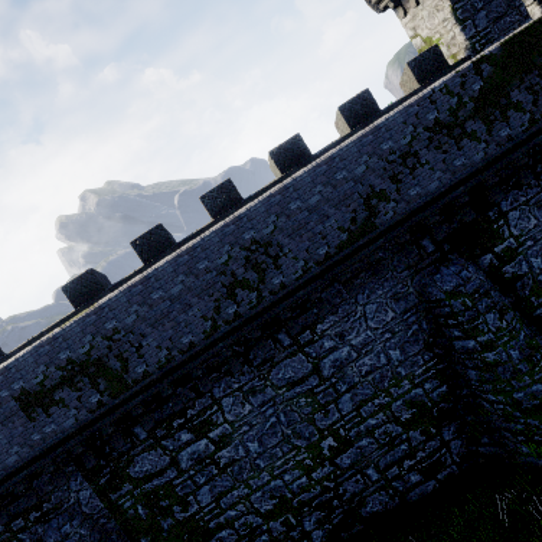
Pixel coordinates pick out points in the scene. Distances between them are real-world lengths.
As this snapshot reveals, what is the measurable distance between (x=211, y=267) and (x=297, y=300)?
261 cm

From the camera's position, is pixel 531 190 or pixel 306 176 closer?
pixel 306 176

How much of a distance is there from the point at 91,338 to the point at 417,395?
31.8 ft

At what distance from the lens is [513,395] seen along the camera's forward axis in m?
13.3

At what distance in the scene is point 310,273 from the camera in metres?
13.0

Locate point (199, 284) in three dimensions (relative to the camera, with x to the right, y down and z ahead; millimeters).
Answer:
(-2012, 348, 12578)

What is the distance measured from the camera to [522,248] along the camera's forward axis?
14.5 m

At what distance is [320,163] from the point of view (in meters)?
12.7

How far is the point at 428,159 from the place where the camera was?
43.2 feet

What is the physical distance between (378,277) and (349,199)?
2475 millimetres

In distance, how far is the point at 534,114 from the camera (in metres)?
13.5

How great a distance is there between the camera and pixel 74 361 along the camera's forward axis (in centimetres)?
1230

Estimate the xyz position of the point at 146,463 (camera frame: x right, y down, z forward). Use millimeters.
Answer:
(-3714, 5601, 13545)

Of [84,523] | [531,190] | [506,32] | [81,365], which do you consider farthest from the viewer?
[506,32]

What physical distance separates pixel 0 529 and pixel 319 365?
10446mm

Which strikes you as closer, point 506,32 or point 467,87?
point 467,87

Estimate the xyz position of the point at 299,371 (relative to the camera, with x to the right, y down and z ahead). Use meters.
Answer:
(0.74, 2.90, 13.92)

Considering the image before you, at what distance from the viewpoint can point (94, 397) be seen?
1252cm

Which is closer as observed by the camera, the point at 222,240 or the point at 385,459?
the point at 222,240

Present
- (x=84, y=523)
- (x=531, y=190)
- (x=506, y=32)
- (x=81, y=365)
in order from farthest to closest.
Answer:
(x=506, y=32), (x=531, y=190), (x=84, y=523), (x=81, y=365)

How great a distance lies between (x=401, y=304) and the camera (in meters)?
14.1

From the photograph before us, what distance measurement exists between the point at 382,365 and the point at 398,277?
2654mm

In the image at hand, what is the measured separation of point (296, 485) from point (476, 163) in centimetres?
1067
